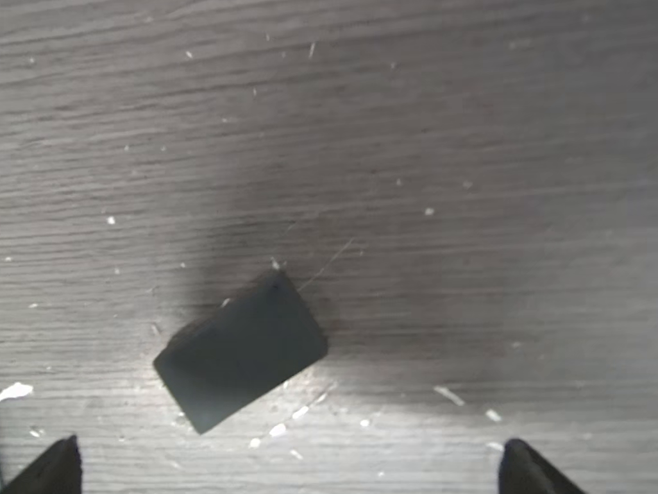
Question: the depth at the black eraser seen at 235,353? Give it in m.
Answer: 0.117

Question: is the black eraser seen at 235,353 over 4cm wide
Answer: No

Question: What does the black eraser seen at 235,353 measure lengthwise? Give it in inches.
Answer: 1.7

